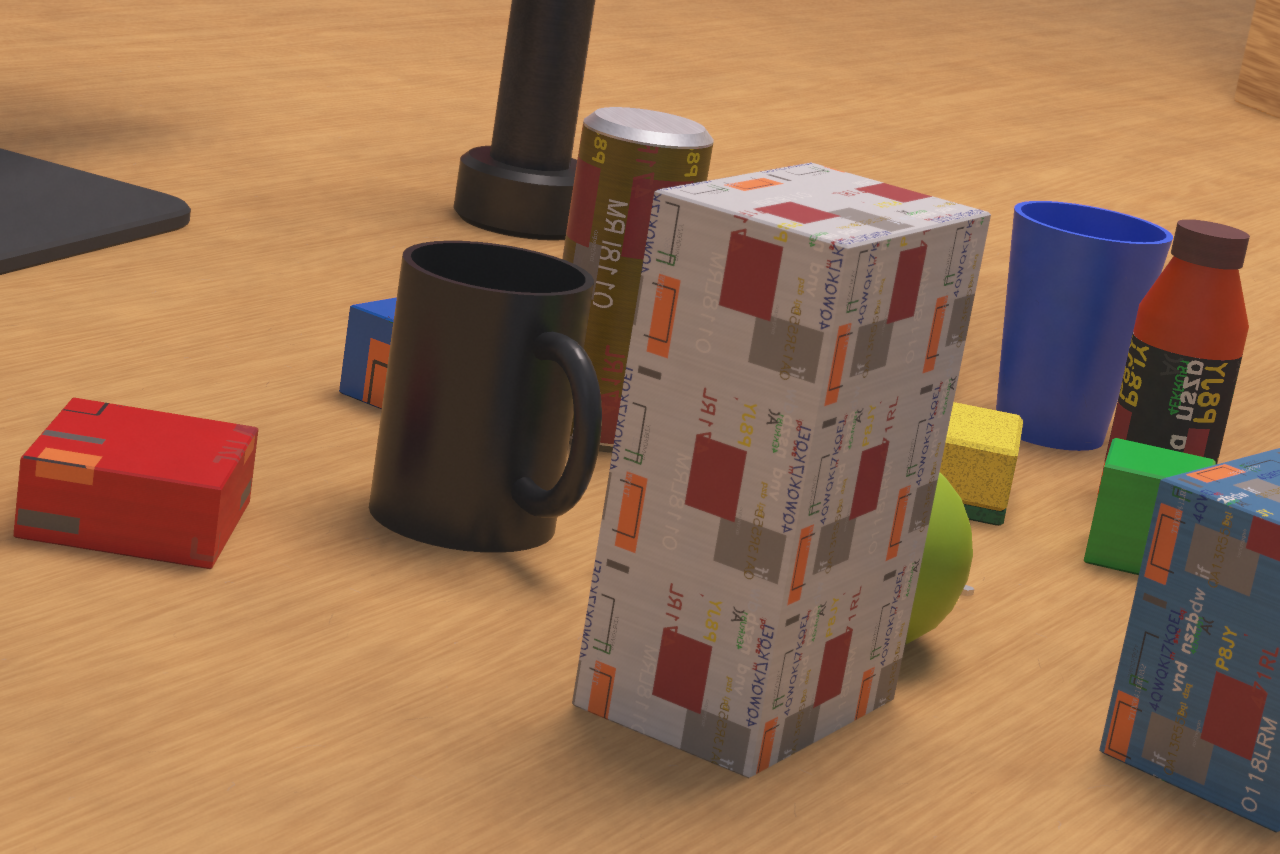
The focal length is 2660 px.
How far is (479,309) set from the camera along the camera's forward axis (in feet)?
3.041

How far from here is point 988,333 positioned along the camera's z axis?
137.8cm

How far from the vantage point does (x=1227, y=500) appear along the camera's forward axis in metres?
0.827

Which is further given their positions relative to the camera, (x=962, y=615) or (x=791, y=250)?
(x=962, y=615)

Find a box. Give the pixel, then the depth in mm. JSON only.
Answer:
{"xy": [136, 483], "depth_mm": 890}

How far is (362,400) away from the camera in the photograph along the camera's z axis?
1.100 metres

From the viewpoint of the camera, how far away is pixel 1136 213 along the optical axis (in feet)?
5.738

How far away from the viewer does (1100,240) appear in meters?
1.156

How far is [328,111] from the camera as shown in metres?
1.654

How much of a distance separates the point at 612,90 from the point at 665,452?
1105 millimetres

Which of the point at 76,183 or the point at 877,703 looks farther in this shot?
the point at 76,183

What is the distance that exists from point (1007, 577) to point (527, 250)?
0.222 m

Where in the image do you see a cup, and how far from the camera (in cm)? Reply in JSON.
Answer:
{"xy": [1072, 317], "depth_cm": 117.1}

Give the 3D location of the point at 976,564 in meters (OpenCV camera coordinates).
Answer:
(0.130, 0.053, 1.027)

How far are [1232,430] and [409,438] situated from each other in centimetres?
48.8

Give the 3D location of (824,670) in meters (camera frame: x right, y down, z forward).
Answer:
(0.057, 0.076, 0.827)

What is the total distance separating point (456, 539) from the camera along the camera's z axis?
3.124ft

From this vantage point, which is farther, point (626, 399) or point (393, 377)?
point (393, 377)

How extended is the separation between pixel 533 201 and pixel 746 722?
647 mm
